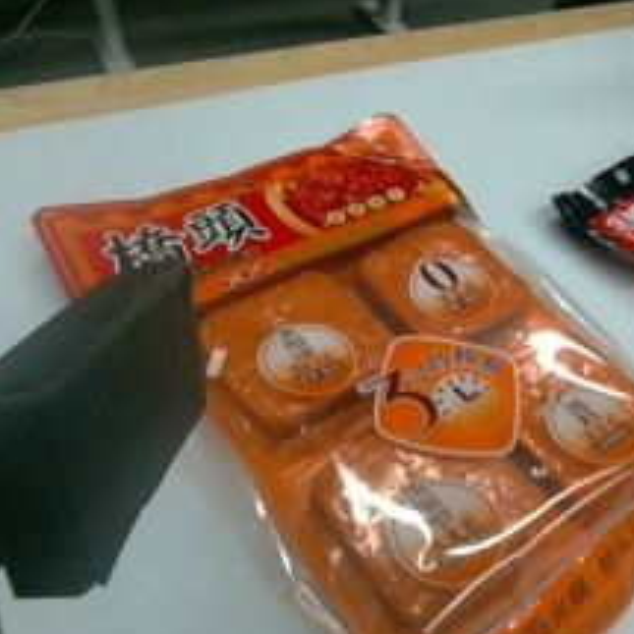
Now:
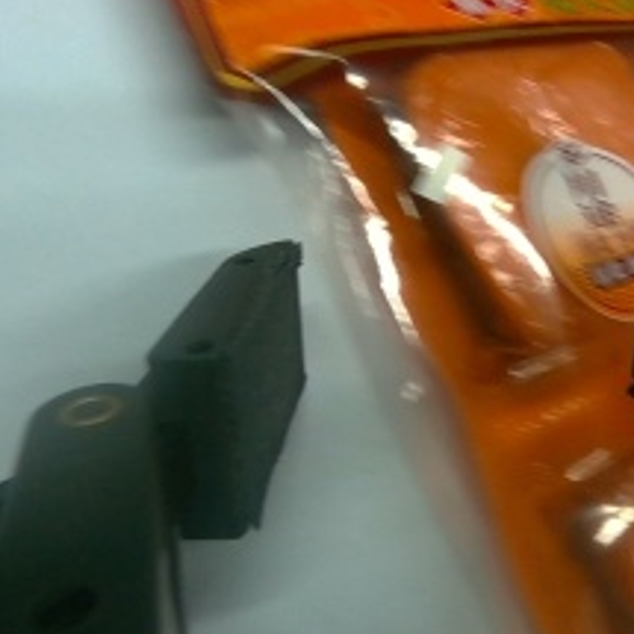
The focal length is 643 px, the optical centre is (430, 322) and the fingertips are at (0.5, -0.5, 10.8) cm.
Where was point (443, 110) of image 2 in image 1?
[215, 334]
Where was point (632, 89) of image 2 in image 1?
[327, 287]
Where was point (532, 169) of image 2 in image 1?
[264, 346]
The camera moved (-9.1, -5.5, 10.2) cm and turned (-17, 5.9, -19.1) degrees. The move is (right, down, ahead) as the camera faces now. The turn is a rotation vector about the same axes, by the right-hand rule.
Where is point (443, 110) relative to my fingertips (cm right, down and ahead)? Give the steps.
In image 1: (215, 334)
Lens distortion: small
Corrected for the turn = (215, 334) rotated by (17, -5.9, 19.1) degrees = (167, 46)
Disparity in x = 167 - 443 = -276 px
Pixels from centre = 167 - 430 = -263 px
Depth = (focal length * move right - pixels from centre * move ahead) / disparity = (643 * (-9.1) - (-263) * 10.2) / (-276) = (-5851.3 - (-2682.6)) / (-276) = -3168.7 / (-276) = 11.5 cm
Right of the camera = (x - centre x) * depth / focal length = (443 - 430) * 11.5 / 643 = 0.2 cm
Down from the camera = (y - centre y) * depth / focal length = (110 - 322) * 11.5 / 643 = -3.8 cm
From the fingertips = (right, down, depth) - fingertips = (0.2, -3.8, 11.5) - (0.5, -0.5, 10.8) = (-0.3, -3.3, 0.7) cm
Between the fingers? no
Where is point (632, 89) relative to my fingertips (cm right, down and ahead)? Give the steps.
In image 1: (327, 287)
Lens distortion: small
Corrected for the turn = (327, 287) rotated by (17, -5.9, 19.1) degrees = (301, 39)
Disparity in x = 301 - 632 = -331 px
Pixels from centre = 301 - 430 = -129 px
Depth = (focal length * move right - pixels from centre * move ahead) / disparity = (643 * (-9.1) - (-129) * 10.2) / (-331) = (-5851.3 - (-1315.8)) / (-331) = -4535.5 / (-331) = 13.7 cm
Right of the camera = (x - centre x) * depth / focal length = (632 - 430) * 13.7 / 643 = 4.3 cm
Down from the camera = (y - centre y) * depth / focal length = (89 - 322) * 13.7 / 643 = -5.0 cm
From the fingertips = (right, down, depth) - fingertips = (4.3, -5.0, 13.7) - (0.5, -0.5, 10.8) = (3.8, -4.5, 2.9) cm
Between the fingers? no
